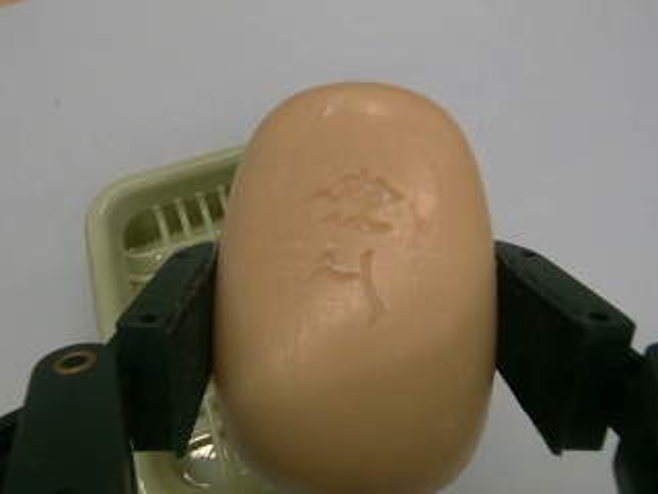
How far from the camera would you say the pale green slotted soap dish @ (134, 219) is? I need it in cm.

16.9 centimetres

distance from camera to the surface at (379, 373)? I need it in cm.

7.2 centimetres

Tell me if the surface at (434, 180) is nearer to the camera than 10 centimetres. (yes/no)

Yes

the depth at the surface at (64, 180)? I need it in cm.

20.0 centimetres

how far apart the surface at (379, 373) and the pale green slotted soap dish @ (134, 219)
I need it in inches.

5.2 inches

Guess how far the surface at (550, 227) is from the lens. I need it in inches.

7.9 inches

